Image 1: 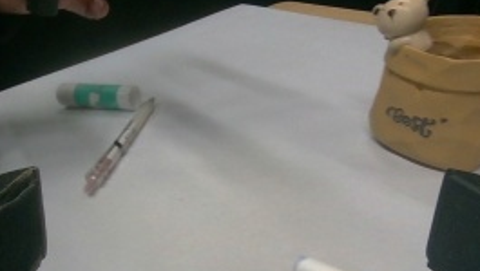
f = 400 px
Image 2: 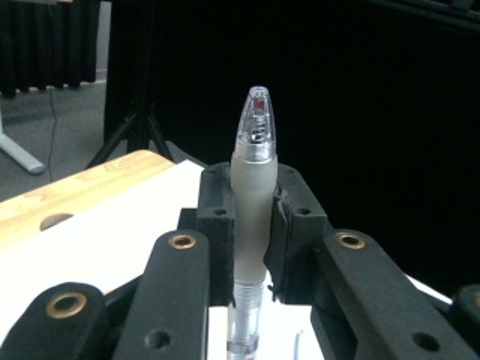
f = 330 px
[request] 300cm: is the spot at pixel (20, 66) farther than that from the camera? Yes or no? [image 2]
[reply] No.
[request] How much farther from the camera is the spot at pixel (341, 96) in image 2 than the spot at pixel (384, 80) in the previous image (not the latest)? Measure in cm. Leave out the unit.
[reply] 75.6
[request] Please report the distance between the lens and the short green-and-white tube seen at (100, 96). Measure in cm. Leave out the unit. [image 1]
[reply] 39.5
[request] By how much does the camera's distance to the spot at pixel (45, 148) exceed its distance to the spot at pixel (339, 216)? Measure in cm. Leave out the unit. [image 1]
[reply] 11.2
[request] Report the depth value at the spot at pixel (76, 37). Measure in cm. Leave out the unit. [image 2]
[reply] 210.4
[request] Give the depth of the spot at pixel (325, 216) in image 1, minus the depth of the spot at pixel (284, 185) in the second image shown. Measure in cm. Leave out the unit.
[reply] 14.9
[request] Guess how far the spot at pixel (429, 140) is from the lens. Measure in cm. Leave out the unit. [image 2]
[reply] 95.0
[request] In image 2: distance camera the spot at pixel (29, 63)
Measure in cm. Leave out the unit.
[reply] 195.3
